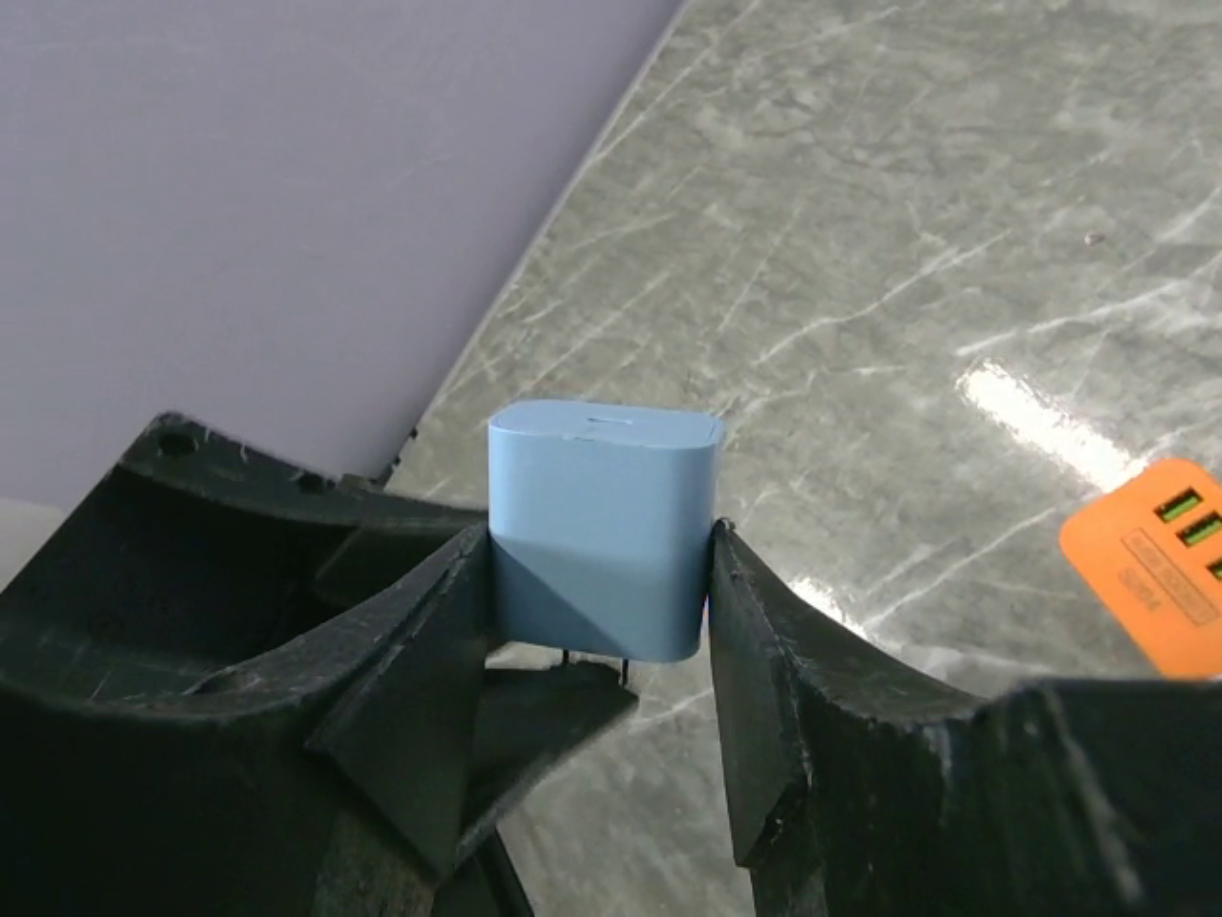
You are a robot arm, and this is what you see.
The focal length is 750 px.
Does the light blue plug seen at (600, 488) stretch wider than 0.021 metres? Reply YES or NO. YES
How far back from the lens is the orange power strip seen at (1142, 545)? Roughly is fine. 24 centimetres
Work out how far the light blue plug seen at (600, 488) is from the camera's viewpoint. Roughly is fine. 13 centimetres
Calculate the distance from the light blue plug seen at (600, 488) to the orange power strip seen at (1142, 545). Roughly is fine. 21 centimetres
